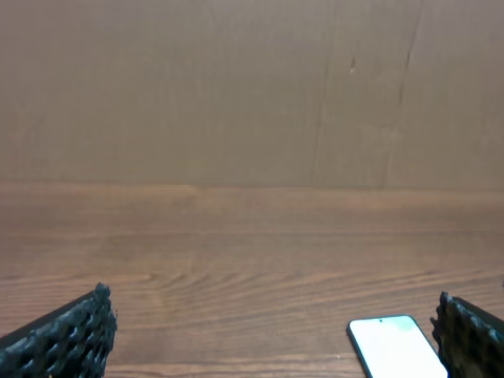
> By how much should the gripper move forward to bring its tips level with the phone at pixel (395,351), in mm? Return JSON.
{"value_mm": 156}
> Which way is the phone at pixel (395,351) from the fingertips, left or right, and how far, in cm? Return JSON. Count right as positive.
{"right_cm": 11.4}
